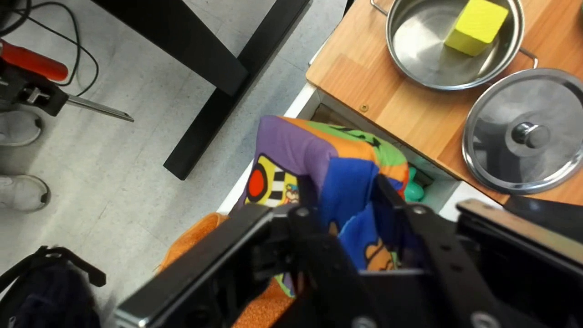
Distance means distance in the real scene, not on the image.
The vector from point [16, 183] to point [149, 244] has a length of 41.1 cm.
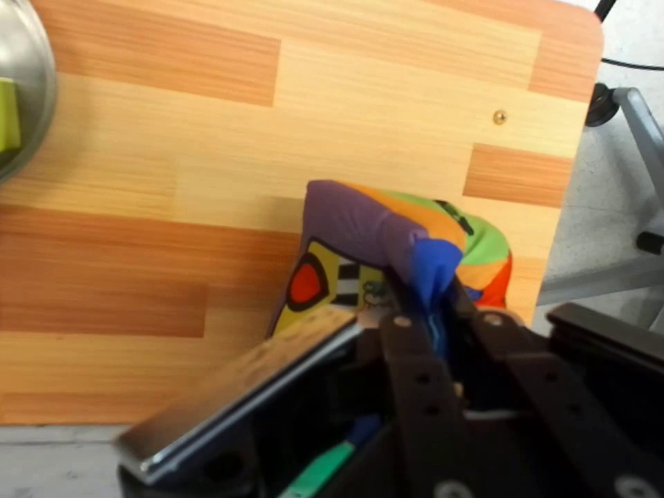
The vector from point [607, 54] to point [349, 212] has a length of 102.0 cm.
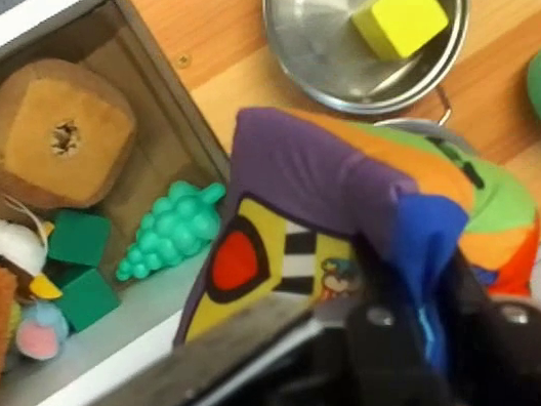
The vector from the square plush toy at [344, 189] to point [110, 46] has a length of 28.2 cm.
